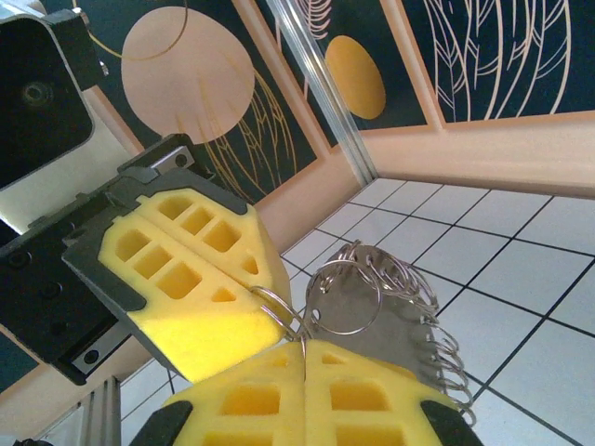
[INFO] viewer distance to the spot at pixel column 195, row 309: 0.098 m.
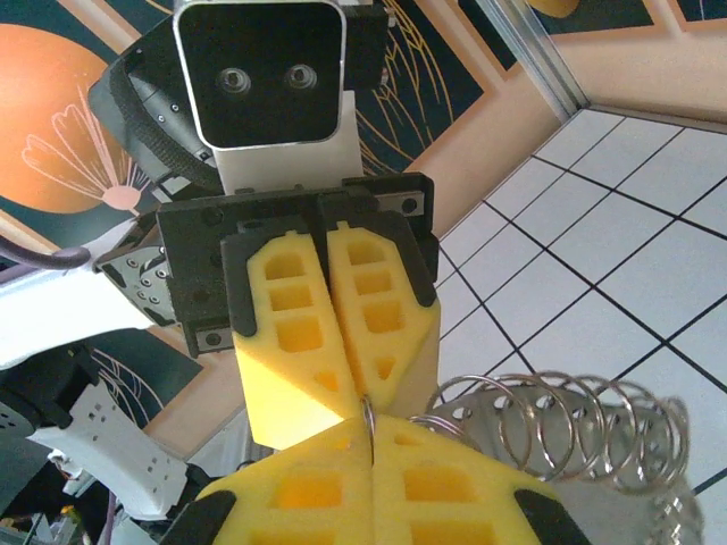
[INFO] viewer distance to the spot at pixel column 362, row 432: 0.082 m.
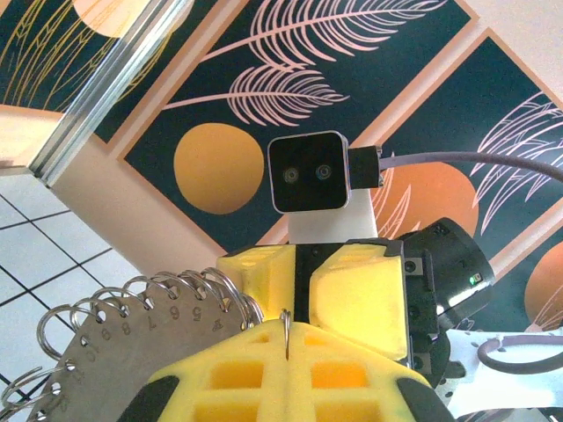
[INFO] viewer distance to the spot at pixel column 305, row 18: 0.611 m.
